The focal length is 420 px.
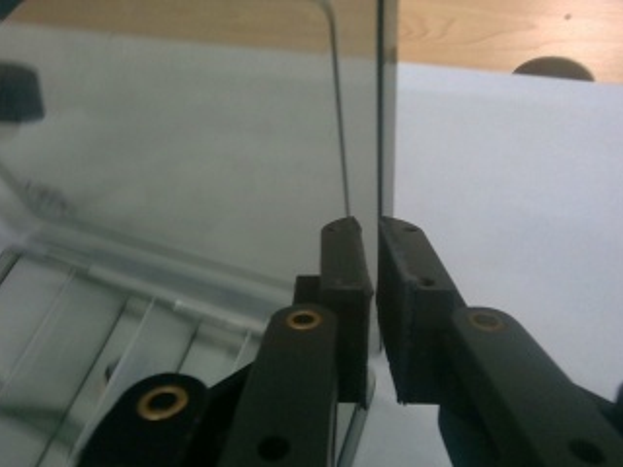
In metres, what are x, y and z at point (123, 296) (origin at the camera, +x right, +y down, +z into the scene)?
(-0.100, 0.034, 0.231)

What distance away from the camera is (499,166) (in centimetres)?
21.9

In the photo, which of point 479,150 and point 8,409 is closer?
point 8,409

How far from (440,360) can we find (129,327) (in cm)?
19.7

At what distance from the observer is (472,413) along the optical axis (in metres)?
0.060

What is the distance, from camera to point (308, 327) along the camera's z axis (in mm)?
69

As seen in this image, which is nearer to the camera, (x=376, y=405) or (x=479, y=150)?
(x=376, y=405)

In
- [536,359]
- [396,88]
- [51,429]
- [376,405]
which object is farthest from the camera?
[396,88]

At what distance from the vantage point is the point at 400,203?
0.224 meters

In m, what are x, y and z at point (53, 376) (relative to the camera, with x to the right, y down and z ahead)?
(-0.120, 0.067, 0.201)

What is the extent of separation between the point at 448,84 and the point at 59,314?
0.792ft

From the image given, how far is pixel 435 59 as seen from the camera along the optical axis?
0.292m

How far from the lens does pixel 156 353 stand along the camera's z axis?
19.1 centimetres

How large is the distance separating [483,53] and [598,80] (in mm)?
73

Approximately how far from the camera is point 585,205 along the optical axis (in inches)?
7.80

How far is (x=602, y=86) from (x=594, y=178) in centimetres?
6.1

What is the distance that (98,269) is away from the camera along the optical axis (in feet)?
0.684

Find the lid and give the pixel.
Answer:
(172, 146)
